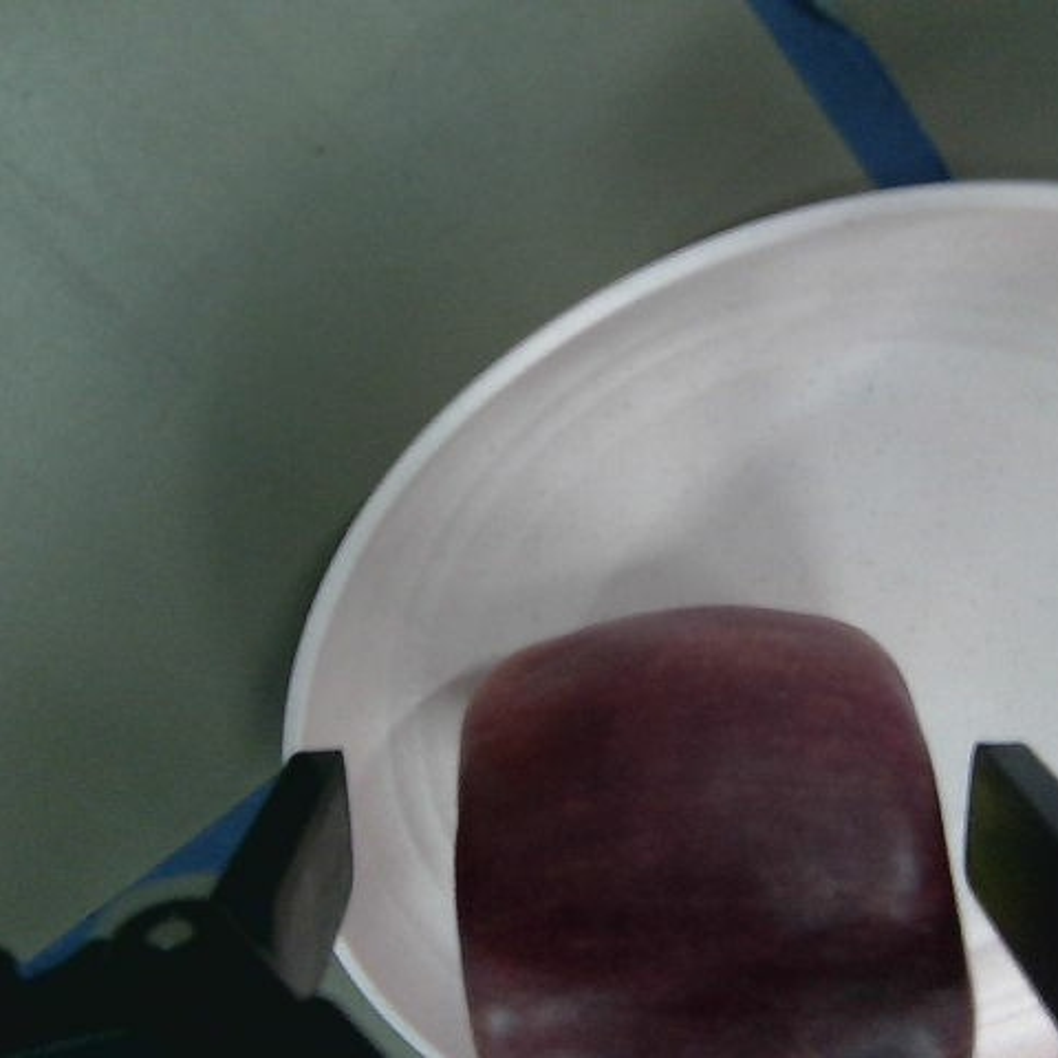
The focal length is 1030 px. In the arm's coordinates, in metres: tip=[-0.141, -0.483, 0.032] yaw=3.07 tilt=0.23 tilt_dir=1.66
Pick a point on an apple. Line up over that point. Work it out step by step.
Apple: at (702, 860)
Spot straight below the gripper: (654, 775)
Error right in the picture ≈ 0.003 m
Error up in the picture ≈ 0.018 m, ignoring height (the point only appears below the landing spot because of the viewpoint)
Picture right, in the arm's axes = (cos(yaw), sin(yaw)) = (cos(3.07), sin(3.07)) = (-0.997, 0.072)
Picture up, in the arm's axes = (-sin(yaw), cos(yaw)) = (-0.072, -0.997)
Move = error right · picture right + error up · picture up = 0.003 · (-0.997, 0.072) + 0.018 · (-0.072, -0.997) = (-0.004, -0.018) m
New position = tip + move = (-0.141, -0.483) + (-0.004, -0.018) = (-0.145, -0.501) m
Distance to move = √((-0.004)² + (-0.018)²) = 0.018 m
Already lined up (within 0.02 m)? 0.018 < 0.02, so yes
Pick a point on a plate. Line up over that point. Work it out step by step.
Plate: at (955, 417)
Spot straight below the gripper: (654, 775)
Error right in the picture ≈ 0.050 m
Error up in the picture ≈ 0.048 m
Picture right, in the arm's axes = (cos(yaw), sin(yaw)) = (cos(3.07), sin(3.07)) = (-0.997, 0.072)
Picture up, in the arm's axes = (-sin(yaw), cos(yaw)) = (-0.072, -0.997)
Move = error right · picture right + error up · picture up = 0.050 · (-0.997, 0.072) + 0.048 · (-0.072, -0.997) = (-0.053, -0.044) m
New position = tip + move = (-0.141, -0.483) + (-0.053, -0.044) = (-0.194, -0.527) m
Distance to move = √((-0.053)² + (-0.044)²) = 0.069 m
Already lined up (within 0.02 m)? 0.069 ≥ 0.02, so no
